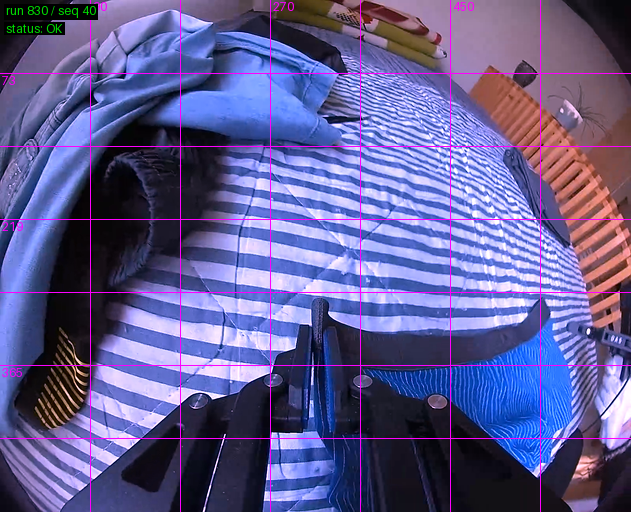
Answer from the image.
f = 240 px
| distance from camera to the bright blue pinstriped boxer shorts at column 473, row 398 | 153mm |
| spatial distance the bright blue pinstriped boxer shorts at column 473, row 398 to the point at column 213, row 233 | 250mm |
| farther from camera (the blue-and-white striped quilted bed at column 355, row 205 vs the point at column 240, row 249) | the blue-and-white striped quilted bed at column 355, row 205 |
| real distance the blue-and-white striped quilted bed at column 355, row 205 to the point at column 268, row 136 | 103mm |
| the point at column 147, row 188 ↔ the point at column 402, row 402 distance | 148mm |
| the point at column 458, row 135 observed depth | 399mm |
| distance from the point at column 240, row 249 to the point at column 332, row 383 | 122mm |
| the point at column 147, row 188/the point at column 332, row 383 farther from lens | the point at column 147, row 188 |
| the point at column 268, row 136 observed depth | 195mm |
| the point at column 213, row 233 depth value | 165mm |
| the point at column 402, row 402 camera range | 64mm |
